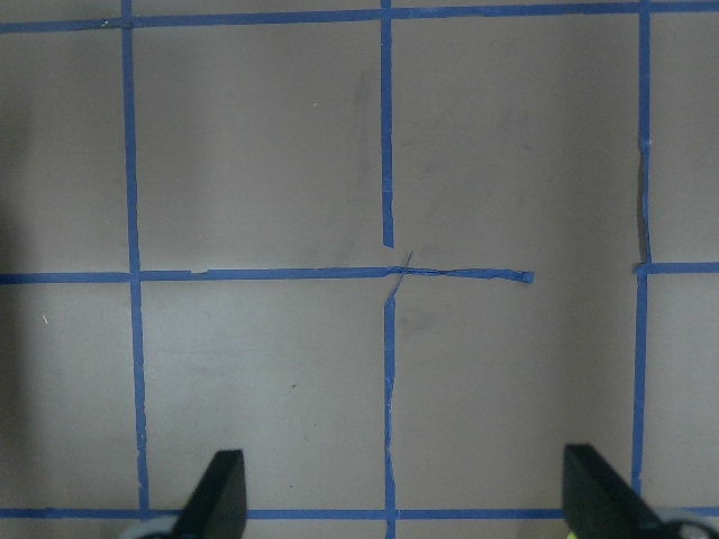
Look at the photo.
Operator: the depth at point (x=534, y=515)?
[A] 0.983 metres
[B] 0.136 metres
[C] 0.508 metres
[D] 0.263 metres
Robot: C
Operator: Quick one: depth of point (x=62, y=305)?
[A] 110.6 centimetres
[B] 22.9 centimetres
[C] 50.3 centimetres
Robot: C
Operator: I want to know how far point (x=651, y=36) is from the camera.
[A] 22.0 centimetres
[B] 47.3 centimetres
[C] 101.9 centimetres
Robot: B
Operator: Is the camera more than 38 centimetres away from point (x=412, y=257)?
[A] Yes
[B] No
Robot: A
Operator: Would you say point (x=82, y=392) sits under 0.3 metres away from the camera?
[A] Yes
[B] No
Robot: B
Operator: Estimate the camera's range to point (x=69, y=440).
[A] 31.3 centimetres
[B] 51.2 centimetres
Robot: B
